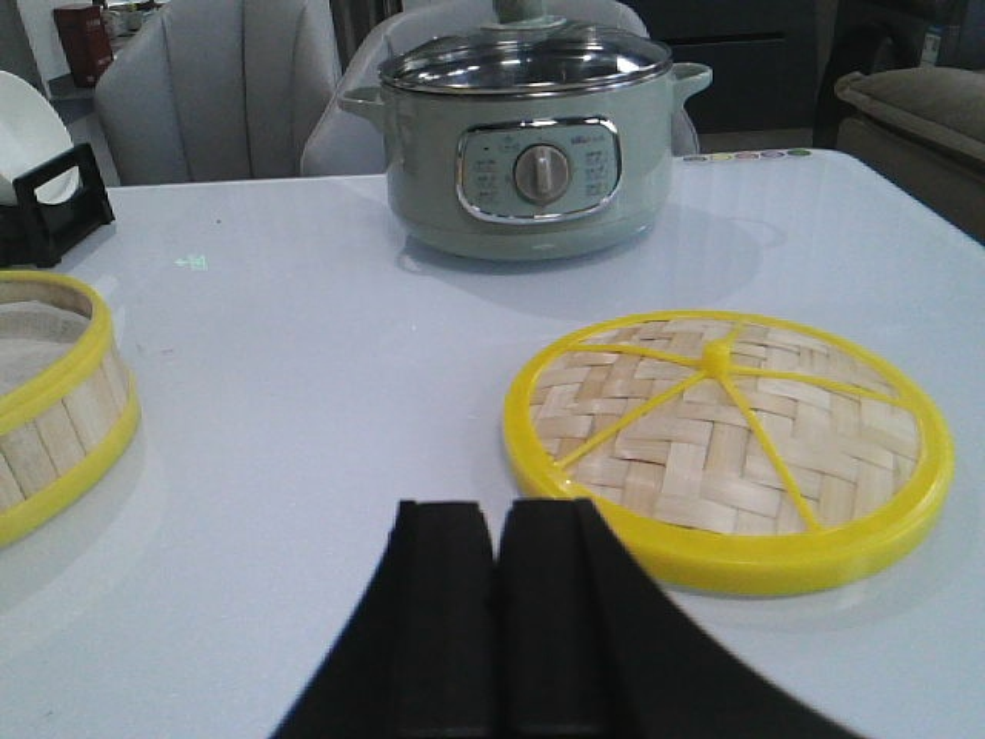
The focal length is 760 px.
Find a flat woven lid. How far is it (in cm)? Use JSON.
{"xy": [724, 447], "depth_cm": 34.7}
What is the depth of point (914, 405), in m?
0.385
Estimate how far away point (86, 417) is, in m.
0.399
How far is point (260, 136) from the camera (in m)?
1.483
